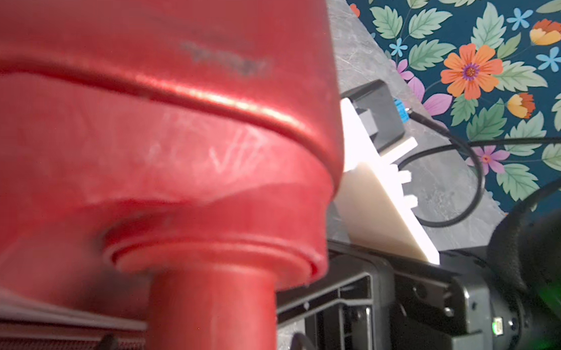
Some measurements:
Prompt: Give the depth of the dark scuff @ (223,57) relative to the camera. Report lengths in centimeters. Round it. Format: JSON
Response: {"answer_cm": 5}

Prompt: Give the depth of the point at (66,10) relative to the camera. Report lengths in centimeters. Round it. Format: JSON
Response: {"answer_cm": 4}

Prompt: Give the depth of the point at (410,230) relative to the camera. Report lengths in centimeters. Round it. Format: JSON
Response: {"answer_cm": 18}

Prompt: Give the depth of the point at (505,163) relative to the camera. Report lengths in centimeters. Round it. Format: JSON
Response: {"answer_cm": 66}

